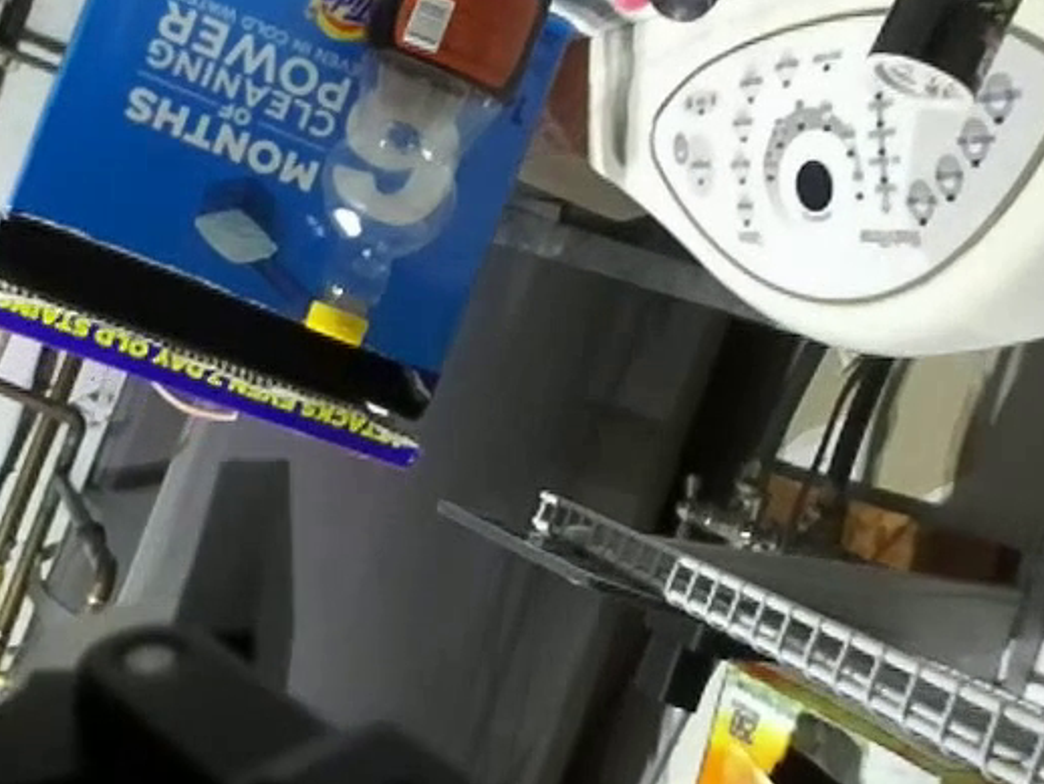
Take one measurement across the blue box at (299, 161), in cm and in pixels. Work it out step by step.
Actual size ≈ 28.5 cm
Opposite edges: (64, 70), (490, 236)
Size in the image = √((490 − 64)² + (236 − 70)²) = 457 px
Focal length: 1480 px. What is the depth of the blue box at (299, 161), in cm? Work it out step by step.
Depth = focal length × actual size ÷ size in the image = 1480 × 28.5 ÷ 457 = 92.3 cm
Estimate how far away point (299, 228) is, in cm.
92.8
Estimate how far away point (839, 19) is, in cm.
69.4
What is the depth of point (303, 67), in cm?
93.0
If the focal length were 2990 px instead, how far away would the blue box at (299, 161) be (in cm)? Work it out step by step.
Depth = focal length × actual size ÷ size in the image = 2990 × 28.5 ÷ 457 = 186.5 cm
